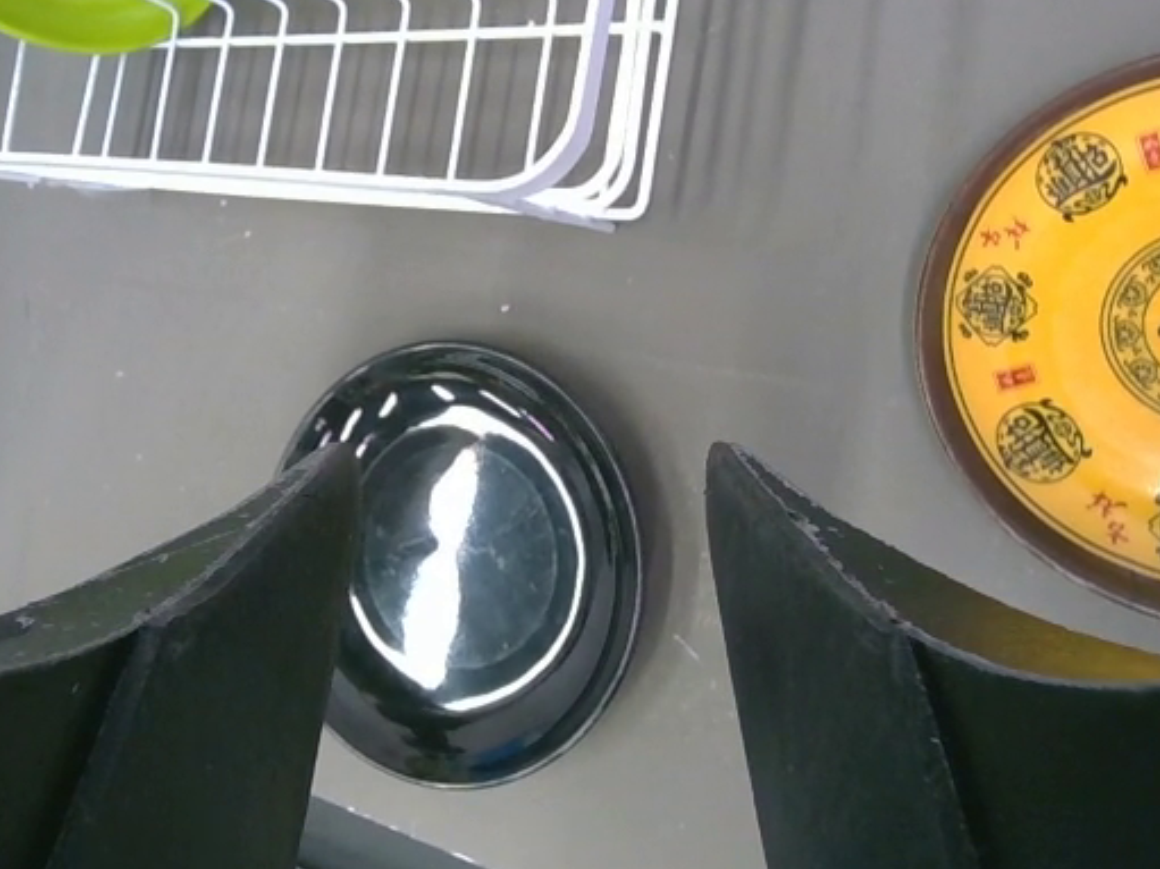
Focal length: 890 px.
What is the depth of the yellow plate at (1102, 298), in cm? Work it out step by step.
Real size ~ 14.3 cm
Edge pixels: (1098, 78), (1098, 588)
Apparent size = 588 - 78 = 510 px
Distance from the camera = focal length * real size / apparent size = 890 * 14.3 / 510 = 25.0 cm
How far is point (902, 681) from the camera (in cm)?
6.9
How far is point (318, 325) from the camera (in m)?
0.358
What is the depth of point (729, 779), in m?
0.276
